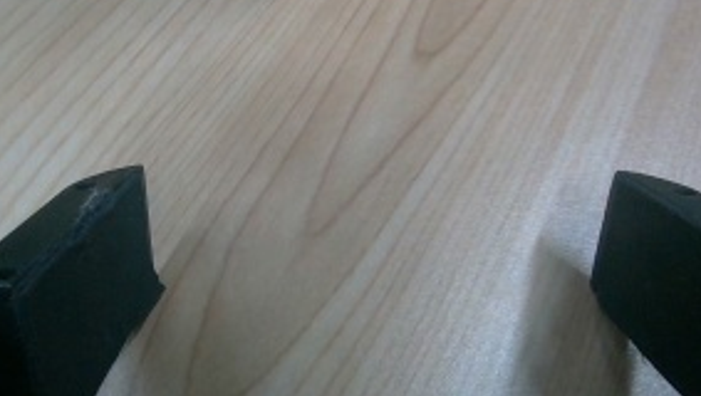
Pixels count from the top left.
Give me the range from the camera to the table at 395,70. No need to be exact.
12 cm.
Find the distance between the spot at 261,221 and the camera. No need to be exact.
10 cm.
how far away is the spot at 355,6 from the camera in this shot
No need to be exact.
13 cm.
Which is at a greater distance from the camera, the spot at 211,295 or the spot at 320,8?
The spot at 320,8.
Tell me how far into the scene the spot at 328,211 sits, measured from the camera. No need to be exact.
11 cm.
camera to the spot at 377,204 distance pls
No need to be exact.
11 cm.
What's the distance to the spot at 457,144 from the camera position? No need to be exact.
11 cm.
